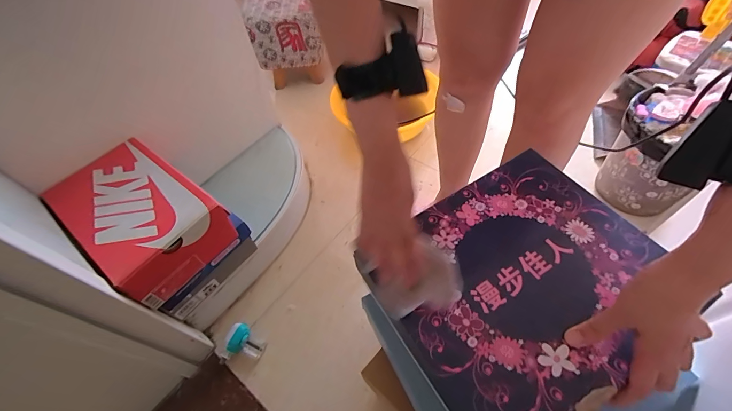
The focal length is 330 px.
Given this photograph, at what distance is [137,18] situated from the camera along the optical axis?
0.605m

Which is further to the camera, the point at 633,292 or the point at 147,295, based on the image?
the point at 147,295

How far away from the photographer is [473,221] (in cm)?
42.7

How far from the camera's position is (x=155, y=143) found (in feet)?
2.535

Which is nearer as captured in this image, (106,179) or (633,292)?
(633,292)

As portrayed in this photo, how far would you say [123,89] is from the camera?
623mm

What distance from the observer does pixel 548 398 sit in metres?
0.313

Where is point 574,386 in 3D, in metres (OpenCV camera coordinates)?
(0.199, 0.173, 0.318)

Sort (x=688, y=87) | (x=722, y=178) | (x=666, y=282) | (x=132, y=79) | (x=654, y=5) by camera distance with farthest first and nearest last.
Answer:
(x=688, y=87) > (x=132, y=79) > (x=654, y=5) > (x=666, y=282) > (x=722, y=178)

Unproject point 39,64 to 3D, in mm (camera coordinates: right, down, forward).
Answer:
(-420, -181, 429)

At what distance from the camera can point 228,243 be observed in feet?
2.313

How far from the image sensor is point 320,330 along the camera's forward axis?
2.618ft

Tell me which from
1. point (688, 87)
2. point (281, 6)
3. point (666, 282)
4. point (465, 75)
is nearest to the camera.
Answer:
point (666, 282)

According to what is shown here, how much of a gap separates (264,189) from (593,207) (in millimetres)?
884

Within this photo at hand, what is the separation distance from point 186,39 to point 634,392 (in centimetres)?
96.3

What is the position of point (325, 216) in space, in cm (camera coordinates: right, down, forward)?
(-11.9, 3.4, 98.8)

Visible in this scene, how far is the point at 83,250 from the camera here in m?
0.621

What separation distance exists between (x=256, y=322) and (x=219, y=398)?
6.73 inches

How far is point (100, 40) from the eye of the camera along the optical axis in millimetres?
529

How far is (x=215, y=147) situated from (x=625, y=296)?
0.969 m

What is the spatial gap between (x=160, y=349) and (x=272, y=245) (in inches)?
13.39

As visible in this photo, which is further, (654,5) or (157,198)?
(157,198)

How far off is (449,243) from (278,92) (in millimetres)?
1169
